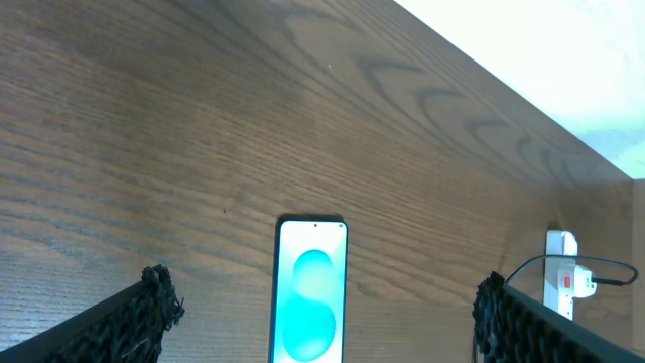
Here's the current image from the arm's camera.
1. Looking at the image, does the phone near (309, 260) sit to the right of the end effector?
No
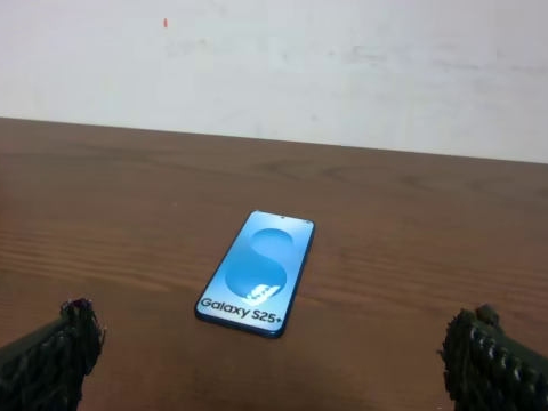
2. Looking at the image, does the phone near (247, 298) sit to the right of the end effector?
No
